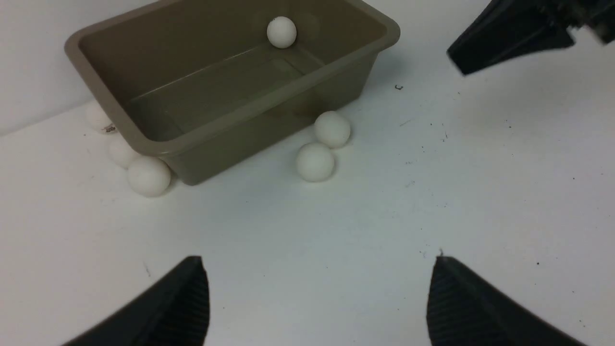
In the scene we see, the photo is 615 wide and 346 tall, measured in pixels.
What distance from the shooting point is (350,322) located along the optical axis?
35.6 cm

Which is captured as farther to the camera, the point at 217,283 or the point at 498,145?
the point at 498,145

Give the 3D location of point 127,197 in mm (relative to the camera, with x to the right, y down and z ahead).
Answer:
(-183, 19, 438)

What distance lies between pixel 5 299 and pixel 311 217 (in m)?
0.273

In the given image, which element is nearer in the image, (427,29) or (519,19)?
(519,19)

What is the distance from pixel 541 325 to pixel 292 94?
1.114 ft

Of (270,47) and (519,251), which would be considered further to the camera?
(270,47)

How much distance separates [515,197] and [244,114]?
0.284m

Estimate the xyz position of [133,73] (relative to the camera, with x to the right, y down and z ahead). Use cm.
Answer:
(-20.8, -12.4, 51.6)

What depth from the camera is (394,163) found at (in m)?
0.471

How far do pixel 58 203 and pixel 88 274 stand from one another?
96 millimetres

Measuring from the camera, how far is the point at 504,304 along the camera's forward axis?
0.090 metres

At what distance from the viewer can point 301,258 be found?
393mm

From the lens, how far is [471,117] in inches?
20.57

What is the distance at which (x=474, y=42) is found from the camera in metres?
0.300

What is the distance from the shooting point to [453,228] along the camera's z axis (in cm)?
41.7

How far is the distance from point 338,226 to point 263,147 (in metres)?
0.124

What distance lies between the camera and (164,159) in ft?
1.292

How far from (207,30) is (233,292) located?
0.335 meters

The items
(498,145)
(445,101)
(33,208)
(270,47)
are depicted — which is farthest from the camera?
(270,47)

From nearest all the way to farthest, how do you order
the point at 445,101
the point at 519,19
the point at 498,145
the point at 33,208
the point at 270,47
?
the point at 519,19
the point at 33,208
the point at 498,145
the point at 445,101
the point at 270,47

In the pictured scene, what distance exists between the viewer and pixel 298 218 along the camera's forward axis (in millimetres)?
422

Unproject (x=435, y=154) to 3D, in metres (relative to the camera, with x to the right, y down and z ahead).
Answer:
(0.140, -0.026, 0.481)
